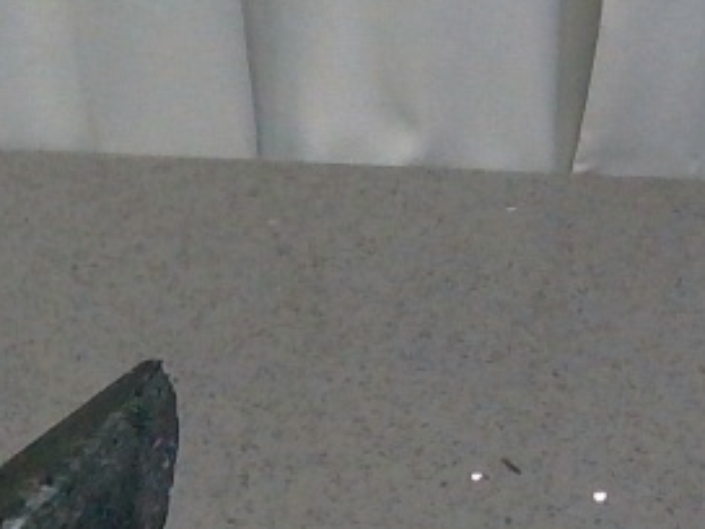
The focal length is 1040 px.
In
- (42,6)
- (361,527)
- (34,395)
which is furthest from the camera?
(42,6)

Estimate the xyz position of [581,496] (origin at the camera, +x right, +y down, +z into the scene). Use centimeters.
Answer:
(9.9, 10.0, 44.3)

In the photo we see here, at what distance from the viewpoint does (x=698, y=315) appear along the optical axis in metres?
0.538

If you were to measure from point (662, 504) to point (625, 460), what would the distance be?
0.092 ft

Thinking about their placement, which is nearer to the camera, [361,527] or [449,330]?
[361,527]

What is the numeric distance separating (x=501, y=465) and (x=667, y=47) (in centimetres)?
28.0

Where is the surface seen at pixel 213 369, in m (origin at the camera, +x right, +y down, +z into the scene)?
(-0.065, 0.050, 0.516)

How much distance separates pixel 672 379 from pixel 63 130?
408 mm

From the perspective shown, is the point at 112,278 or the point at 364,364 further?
the point at 112,278

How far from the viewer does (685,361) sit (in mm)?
508

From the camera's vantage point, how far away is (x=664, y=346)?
1.697 feet

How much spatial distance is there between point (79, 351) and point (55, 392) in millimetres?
29

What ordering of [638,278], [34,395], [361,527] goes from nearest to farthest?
[361,527]
[34,395]
[638,278]

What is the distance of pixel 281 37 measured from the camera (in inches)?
24.89

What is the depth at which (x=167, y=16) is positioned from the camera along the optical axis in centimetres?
62.1

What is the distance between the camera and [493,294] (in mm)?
557

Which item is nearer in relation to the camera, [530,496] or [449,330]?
[530,496]

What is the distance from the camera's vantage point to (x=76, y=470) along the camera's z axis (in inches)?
3.35

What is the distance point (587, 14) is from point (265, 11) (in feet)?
0.629

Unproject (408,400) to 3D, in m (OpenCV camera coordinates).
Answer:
(0.027, 0.064, 0.494)

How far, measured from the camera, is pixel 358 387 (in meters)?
0.502

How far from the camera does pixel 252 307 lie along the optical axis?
55.3cm

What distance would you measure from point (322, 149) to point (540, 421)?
26.4 cm
